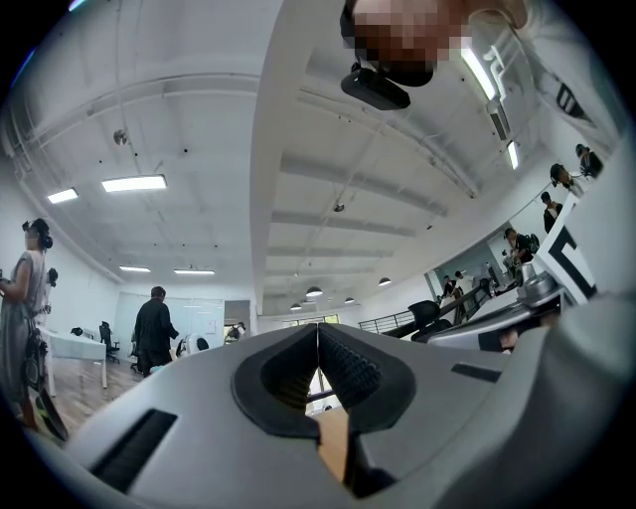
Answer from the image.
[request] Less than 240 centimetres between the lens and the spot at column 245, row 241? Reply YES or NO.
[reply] NO
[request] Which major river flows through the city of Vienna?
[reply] The Danube
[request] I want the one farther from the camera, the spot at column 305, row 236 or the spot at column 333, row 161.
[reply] The spot at column 305, row 236
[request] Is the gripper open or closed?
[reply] The gripper appears to be closed, as its tips meet.
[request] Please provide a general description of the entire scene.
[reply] The photo is a wide fisheye view of a bright indoor space with white walls, a high white ceiling and several ceiling lights. A grey device with black gripping parts fills the foreground, and a person with a blurred face leans in from the top. Other people are visible on both the left and right sides of the room.
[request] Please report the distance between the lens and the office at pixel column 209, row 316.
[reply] 434 centimetres
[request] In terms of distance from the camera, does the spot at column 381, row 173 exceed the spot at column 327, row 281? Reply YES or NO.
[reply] NO
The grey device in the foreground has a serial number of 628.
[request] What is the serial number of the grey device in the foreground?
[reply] The serial number of the grey device is 628.
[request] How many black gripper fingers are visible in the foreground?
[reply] There are two black gripper fingers in the foreground.
